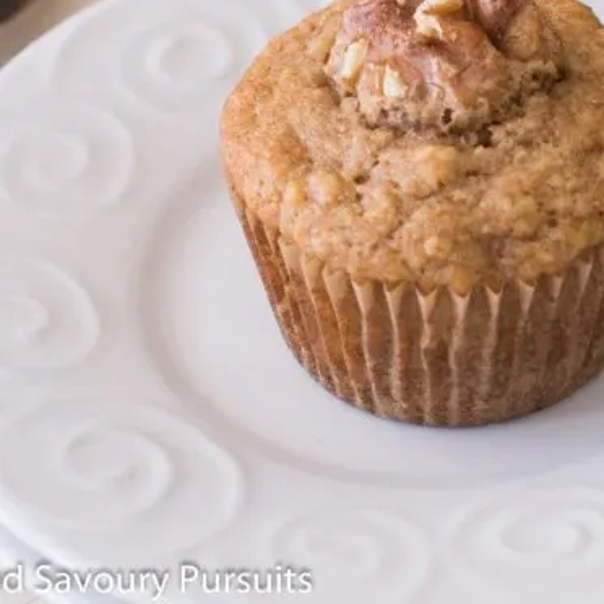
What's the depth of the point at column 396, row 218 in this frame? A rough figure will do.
39 centimeters
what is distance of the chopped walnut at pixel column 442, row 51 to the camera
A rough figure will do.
40 centimeters
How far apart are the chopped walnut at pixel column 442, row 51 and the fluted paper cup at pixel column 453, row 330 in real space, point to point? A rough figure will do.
4 centimeters
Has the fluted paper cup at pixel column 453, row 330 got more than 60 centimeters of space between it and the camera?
nope
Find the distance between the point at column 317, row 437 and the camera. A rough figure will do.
40 centimeters
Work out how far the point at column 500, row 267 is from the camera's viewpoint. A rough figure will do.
39 centimeters
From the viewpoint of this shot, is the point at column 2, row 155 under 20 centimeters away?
nope
